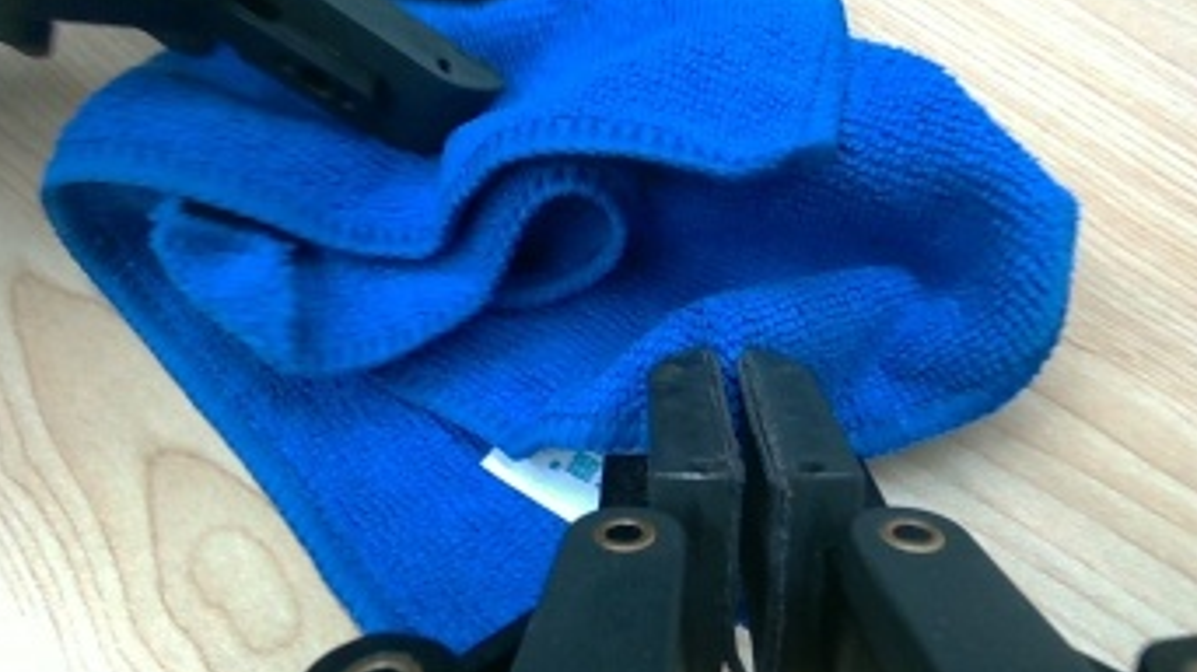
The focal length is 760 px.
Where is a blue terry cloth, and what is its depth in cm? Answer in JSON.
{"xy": [663, 145], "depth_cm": 10.8}
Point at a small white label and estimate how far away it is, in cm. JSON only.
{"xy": [554, 477], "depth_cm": 11.0}
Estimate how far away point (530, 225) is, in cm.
13.0
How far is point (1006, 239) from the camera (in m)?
0.098
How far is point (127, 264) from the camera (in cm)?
14.5
